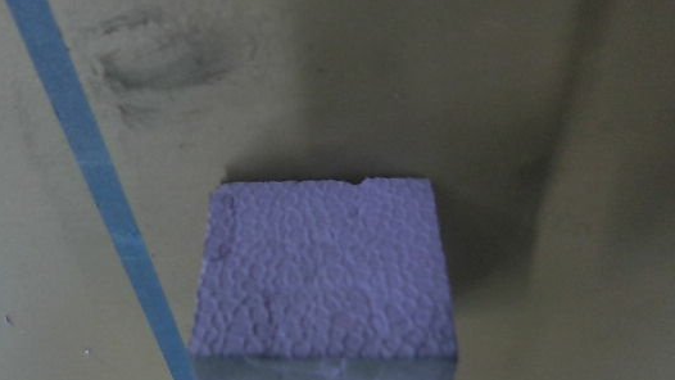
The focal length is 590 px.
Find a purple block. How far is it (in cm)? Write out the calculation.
Pixel: (321, 335)
Opposite edges: (191, 335), (454, 335)
Size in pixels = 454 - 191 = 263 px
Physical size ≈ 5.6 cm
Depth = focal length * physical size / size in pixels = 590 * 5.6 / 263 = 12.6 cm
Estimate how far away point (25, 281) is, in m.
0.206
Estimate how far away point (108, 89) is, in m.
0.151
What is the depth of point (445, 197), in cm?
16.4
